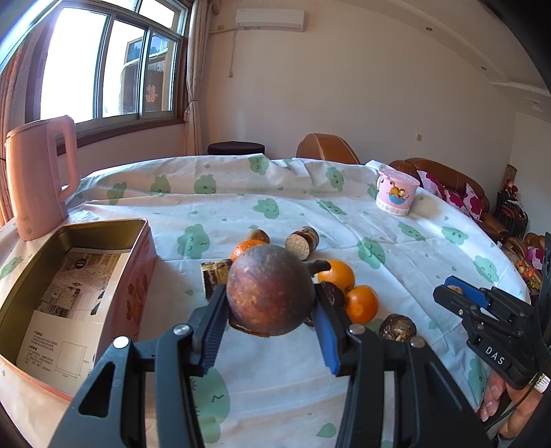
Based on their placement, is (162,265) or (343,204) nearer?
(162,265)

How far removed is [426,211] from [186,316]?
522 mm

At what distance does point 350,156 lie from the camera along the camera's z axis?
1287 mm

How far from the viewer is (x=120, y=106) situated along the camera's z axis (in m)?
1.094

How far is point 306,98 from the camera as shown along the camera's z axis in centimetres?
205.6

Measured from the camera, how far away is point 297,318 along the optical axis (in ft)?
0.303

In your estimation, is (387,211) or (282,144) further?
(282,144)

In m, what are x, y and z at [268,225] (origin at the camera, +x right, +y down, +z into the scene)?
(-0.002, -0.016, 0.311)

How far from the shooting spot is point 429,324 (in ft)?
0.517

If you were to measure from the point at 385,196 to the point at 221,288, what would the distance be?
1.412 feet

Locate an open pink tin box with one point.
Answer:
(69, 286)

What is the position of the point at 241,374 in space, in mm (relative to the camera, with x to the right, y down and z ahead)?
(-20, 98, 126)

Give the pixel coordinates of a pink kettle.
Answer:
(41, 179)

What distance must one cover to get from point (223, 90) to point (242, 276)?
2.676 meters

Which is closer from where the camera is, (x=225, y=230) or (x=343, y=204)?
(x=225, y=230)

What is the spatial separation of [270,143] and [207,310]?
8.402 ft

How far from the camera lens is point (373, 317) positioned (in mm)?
163

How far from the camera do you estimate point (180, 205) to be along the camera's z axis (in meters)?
0.343

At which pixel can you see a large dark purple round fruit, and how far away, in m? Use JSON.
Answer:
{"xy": [269, 289], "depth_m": 0.090}

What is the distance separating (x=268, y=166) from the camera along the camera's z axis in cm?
43.3
